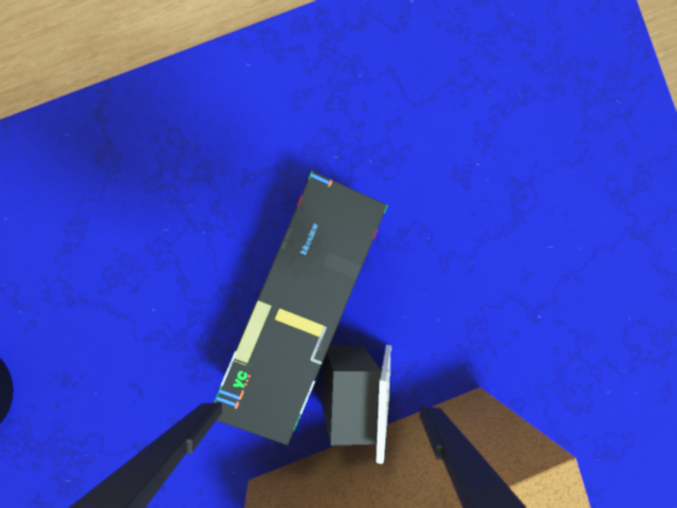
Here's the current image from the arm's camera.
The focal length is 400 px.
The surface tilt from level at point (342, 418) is 0 degrees.
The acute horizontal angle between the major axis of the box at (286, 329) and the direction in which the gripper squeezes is 68 degrees.
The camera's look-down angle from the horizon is 82 degrees.
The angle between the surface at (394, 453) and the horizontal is 90 degrees.
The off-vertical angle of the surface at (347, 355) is 0 degrees.
